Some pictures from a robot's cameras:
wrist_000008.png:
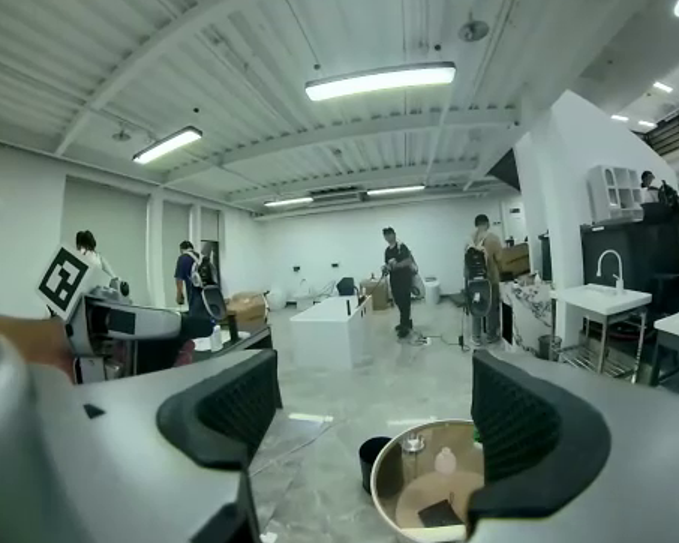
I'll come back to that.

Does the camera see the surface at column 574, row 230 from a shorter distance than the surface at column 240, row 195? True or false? True.
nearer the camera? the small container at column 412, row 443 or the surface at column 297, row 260 The small container at column 412, row 443.
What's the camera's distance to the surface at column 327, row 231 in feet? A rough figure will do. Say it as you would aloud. Seventeen feet.
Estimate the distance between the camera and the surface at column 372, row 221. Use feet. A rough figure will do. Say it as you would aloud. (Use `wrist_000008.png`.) Sixteen feet.
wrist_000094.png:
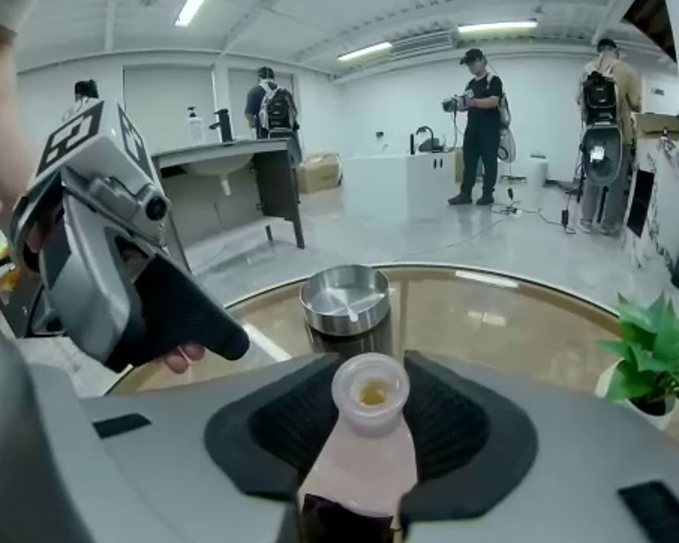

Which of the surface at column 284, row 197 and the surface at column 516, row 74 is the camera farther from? The surface at column 516, row 74.
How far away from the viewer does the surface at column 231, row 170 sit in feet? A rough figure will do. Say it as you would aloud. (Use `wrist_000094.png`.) Four feet.
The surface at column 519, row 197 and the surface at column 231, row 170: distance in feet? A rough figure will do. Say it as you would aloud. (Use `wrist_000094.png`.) Eleven feet.
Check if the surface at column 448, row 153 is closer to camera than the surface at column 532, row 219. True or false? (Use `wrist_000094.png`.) False.
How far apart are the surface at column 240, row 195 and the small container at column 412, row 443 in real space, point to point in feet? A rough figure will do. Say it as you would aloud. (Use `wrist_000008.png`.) Eighteen feet.
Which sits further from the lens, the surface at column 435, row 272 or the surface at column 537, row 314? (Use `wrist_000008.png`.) The surface at column 435, row 272.
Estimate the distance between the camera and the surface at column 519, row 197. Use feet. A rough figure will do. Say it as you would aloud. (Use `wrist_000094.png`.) Eight feet.
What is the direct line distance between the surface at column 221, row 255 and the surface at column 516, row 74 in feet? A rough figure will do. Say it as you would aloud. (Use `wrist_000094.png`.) Eighteen feet.
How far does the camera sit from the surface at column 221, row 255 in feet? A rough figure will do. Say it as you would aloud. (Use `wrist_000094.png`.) Six feet.
